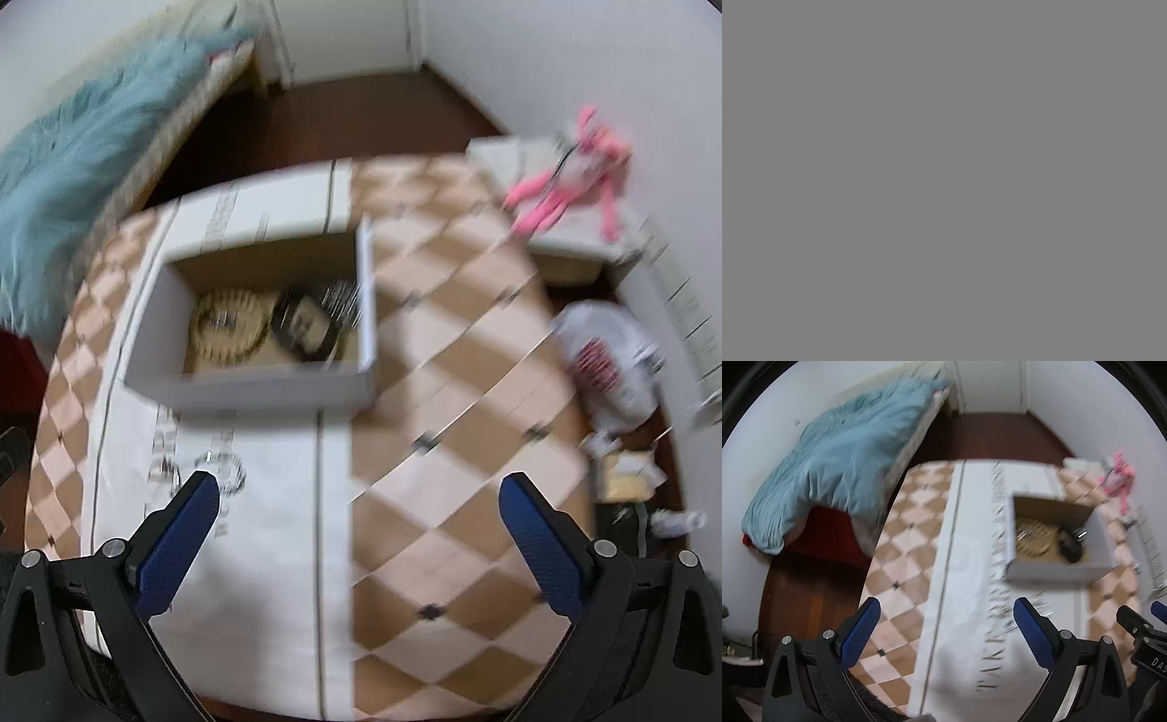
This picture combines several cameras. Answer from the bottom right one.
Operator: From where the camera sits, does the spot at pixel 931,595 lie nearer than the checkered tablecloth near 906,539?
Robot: Yes
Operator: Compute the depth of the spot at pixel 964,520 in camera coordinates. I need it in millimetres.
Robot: 322 millimetres
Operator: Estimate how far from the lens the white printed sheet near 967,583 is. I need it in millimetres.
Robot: 263 millimetres
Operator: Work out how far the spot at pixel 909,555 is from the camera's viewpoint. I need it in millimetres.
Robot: 306 millimetres
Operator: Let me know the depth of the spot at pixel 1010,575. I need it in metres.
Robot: 0.233 metres
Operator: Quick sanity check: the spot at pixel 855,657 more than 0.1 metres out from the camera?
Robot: No
